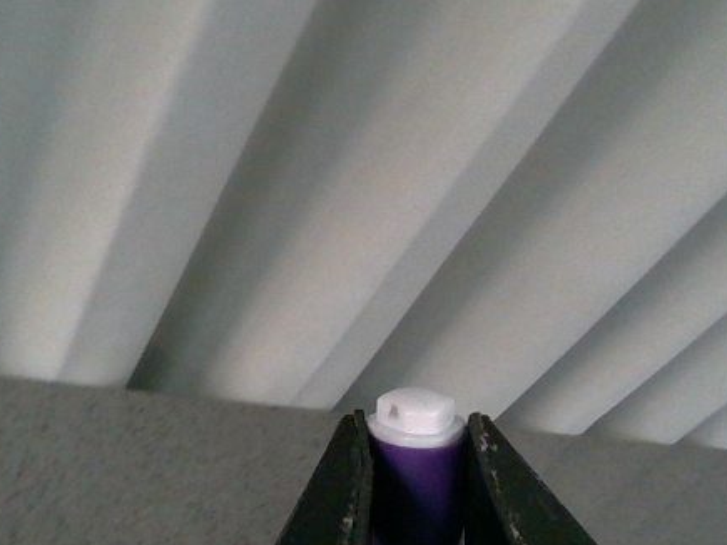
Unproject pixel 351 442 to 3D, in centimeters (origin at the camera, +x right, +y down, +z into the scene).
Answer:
(-0.2, 2.3, 8.9)

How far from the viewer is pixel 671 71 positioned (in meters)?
0.39

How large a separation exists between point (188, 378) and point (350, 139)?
200mm

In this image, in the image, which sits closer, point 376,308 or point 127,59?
point 127,59

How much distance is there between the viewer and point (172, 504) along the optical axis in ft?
1.17

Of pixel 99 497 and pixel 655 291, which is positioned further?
pixel 655 291

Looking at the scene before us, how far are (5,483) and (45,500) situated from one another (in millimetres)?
20

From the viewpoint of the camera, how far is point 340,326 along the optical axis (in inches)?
16.54

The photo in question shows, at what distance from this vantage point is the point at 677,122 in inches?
16.18

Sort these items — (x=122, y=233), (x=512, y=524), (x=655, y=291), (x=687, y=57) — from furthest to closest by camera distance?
(x=655, y=291) > (x=687, y=57) > (x=122, y=233) > (x=512, y=524)

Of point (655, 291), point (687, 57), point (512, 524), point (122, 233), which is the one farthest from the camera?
point (655, 291)

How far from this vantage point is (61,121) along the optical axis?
309 mm

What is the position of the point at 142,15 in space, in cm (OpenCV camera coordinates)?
(-9.1, -10.5, 27.5)

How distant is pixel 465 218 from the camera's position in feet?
1.33

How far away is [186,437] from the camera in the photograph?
398mm

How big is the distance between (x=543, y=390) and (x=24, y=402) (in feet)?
1.35

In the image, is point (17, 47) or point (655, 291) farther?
point (655, 291)

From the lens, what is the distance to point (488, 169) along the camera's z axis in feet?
1.24

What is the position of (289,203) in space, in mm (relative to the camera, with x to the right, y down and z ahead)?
(-43, -40, 386)

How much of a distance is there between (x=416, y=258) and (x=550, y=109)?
0.11 metres

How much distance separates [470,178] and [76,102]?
20.4 centimetres

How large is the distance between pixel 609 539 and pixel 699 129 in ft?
1.11

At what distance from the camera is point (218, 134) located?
31.6 cm
